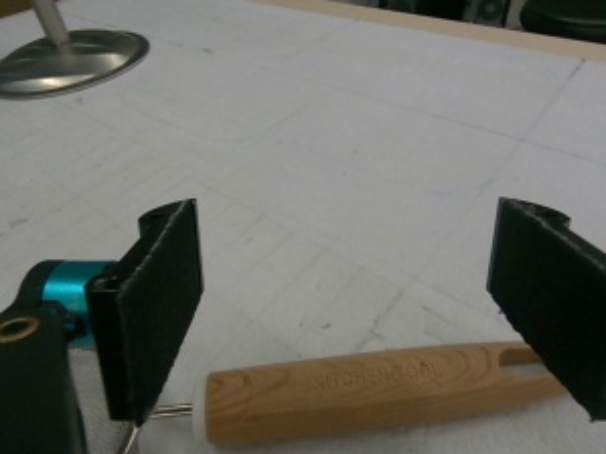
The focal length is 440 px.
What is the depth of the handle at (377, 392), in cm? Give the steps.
Actual size ≈ 2.1 cm
Opposite edges: (373, 354), (382, 428)
Size in pixels = √((382 - 373)² + (428 - 354)²) = 75 px
Distance from the camera = focal length × actual size / size in pixels = 440 × 2.1 / 75 = 12.3 cm
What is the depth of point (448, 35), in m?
0.37
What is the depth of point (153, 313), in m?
0.07
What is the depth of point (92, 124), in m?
0.31
